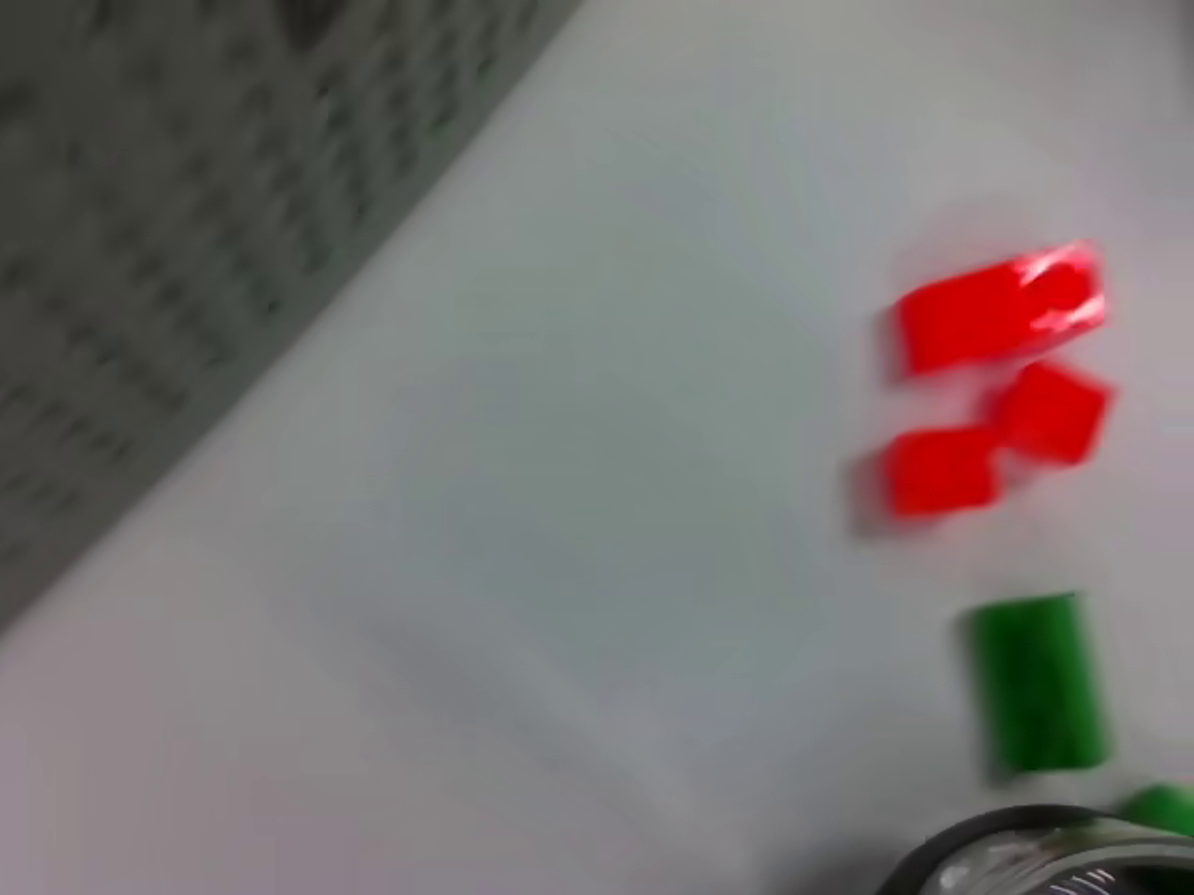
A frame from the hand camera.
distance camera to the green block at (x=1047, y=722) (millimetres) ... 213
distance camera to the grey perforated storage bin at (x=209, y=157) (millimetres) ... 126
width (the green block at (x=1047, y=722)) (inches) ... 0.8
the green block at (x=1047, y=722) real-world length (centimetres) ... 3.1
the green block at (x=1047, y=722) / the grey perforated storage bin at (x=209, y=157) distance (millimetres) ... 175
